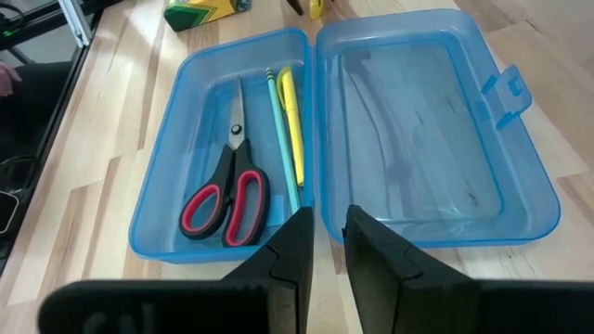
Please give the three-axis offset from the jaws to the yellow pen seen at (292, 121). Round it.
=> left by 2 cm, then up by 0 cm, then forward by 17 cm
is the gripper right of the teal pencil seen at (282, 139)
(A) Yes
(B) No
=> A
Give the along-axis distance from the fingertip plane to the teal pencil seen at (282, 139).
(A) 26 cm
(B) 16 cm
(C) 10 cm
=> B
